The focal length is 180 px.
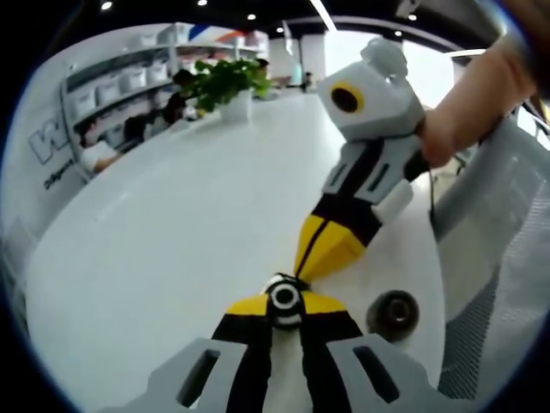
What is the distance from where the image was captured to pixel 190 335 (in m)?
0.113

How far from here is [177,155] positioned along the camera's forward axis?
45.2cm

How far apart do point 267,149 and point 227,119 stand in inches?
16.87

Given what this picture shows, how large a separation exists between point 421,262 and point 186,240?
0.265 metres

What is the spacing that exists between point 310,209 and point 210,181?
0.185m

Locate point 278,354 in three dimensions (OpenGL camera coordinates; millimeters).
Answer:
(-2, -103, -103)

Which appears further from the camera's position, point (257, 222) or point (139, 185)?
point (139, 185)

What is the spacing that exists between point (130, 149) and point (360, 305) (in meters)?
2.265

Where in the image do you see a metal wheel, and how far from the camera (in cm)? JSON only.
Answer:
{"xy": [285, 294], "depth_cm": 11.9}

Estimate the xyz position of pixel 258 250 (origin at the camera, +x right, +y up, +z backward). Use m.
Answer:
(-0.023, -0.039, -0.179)

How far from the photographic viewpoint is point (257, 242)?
188 millimetres

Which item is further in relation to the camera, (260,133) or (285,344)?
(260,133)

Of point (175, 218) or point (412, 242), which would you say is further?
point (175, 218)

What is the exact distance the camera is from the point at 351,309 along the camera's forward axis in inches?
4.90

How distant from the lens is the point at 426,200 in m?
0.214

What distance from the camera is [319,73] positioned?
371.5 centimetres

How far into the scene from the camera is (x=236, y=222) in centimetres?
21.4

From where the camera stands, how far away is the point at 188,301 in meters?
0.138
